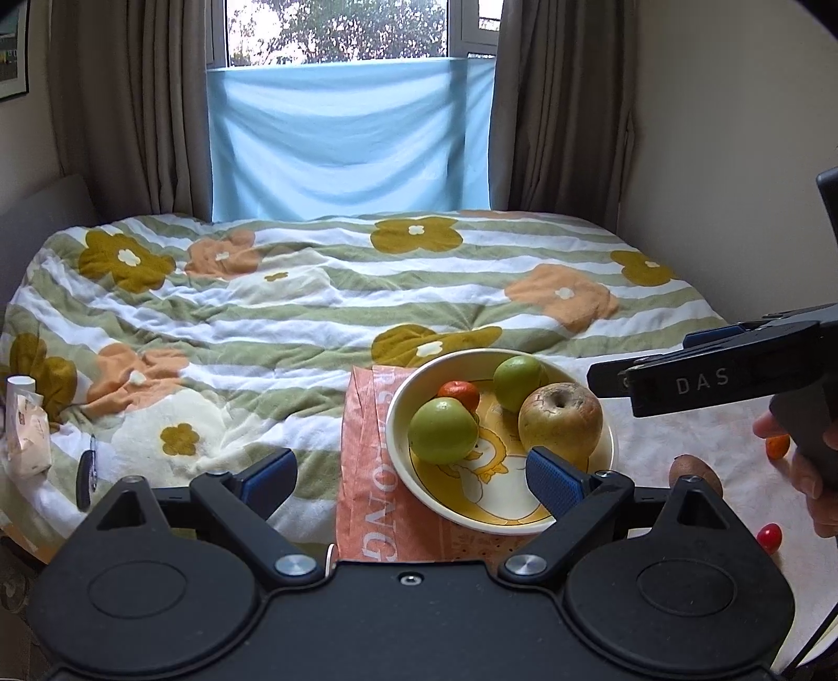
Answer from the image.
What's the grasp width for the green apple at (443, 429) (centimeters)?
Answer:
roughly 5.4 centimeters
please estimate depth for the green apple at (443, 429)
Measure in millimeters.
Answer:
roughly 300 millimeters
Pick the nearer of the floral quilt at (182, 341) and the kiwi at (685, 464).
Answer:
the kiwi
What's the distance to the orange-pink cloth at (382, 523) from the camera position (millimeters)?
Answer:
roughly 285 millimeters
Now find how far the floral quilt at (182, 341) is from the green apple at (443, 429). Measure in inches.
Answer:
roughly 29.4 inches
